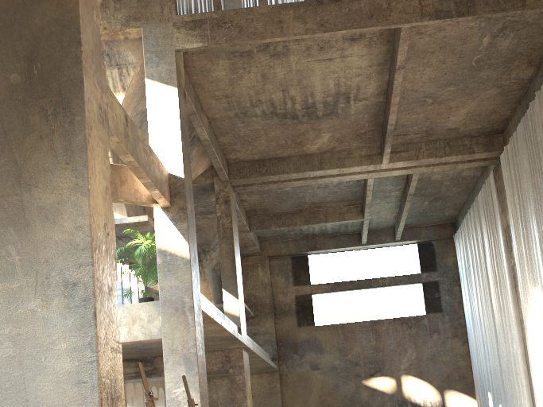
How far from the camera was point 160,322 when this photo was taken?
12960 millimetres

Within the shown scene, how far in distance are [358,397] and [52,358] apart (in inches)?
938

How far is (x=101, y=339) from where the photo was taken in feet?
18.6

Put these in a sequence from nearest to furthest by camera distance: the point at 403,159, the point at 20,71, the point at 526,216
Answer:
the point at 20,71, the point at 526,216, the point at 403,159

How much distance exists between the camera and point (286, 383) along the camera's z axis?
2830 cm

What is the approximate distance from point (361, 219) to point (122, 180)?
47.5 feet

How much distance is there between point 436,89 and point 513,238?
16.4ft

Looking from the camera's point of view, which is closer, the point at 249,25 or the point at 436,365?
the point at 249,25

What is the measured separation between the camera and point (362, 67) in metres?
16.5

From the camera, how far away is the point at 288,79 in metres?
16.8

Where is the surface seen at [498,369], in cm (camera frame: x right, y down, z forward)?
(748, 539, 2209)

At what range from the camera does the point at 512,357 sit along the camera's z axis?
2029 centimetres

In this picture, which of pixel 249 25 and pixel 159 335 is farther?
pixel 249 25

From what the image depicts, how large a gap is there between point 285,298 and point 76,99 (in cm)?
2377

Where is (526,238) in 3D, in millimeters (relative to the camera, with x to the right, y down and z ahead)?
(6735, 899, 18178)

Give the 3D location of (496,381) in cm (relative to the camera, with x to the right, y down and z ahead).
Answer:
(762, 597, 2268)

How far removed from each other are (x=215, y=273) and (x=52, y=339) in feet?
74.3

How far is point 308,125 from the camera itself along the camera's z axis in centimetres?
1924

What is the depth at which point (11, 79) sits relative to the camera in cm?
636

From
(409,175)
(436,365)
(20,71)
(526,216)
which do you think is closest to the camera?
(20,71)

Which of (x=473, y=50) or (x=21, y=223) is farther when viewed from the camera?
(x=473, y=50)

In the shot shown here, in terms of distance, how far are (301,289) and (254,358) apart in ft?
24.0

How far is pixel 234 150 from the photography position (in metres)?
20.4
